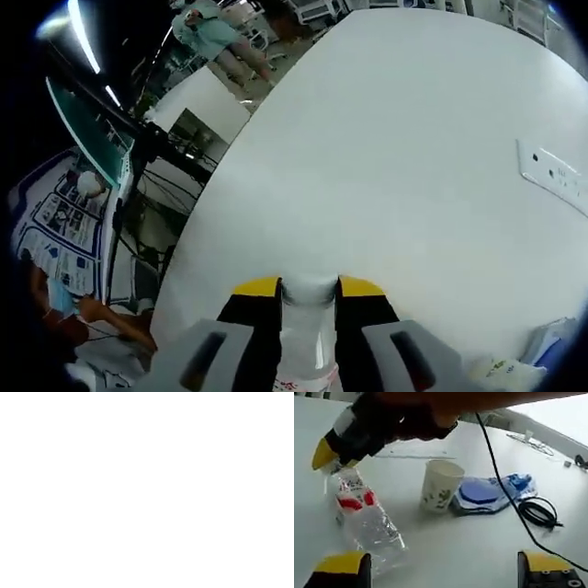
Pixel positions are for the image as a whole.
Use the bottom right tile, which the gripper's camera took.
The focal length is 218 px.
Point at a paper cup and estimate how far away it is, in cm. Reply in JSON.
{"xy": [441, 485], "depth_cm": 35.9}
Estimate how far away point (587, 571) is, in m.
0.32
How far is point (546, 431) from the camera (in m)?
2.49
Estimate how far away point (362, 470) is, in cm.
43.3
